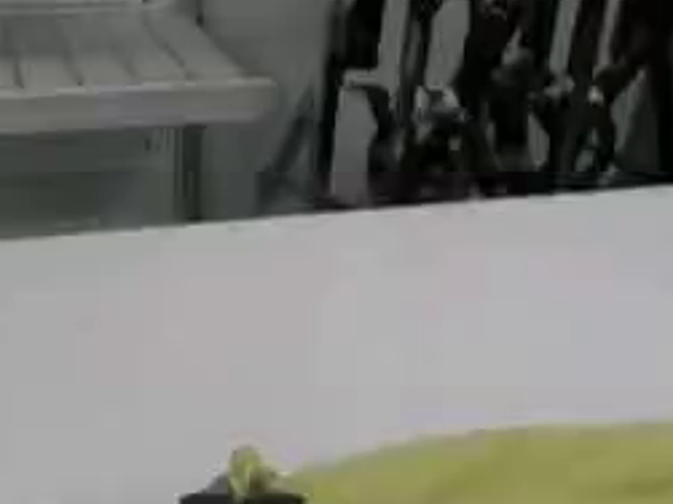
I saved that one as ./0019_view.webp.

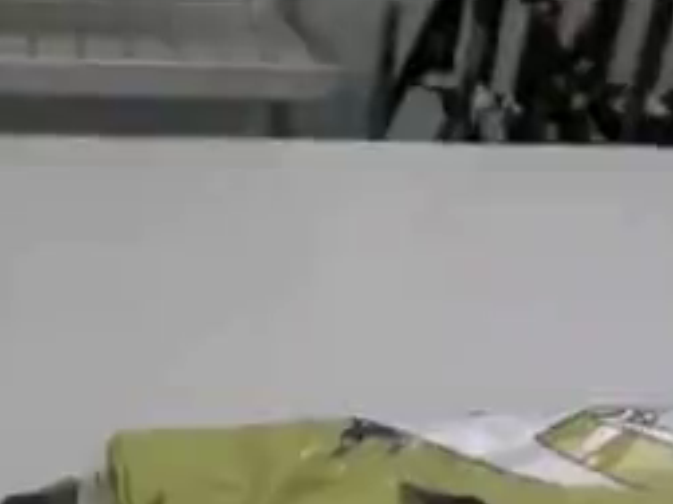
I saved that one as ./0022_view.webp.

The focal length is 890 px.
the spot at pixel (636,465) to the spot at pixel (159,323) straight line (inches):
7.4
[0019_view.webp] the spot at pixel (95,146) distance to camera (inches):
46.9
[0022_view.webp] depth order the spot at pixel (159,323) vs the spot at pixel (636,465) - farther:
spot at pixel (159,323)
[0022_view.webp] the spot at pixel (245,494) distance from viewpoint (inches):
10.8
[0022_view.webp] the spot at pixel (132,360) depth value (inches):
13.4
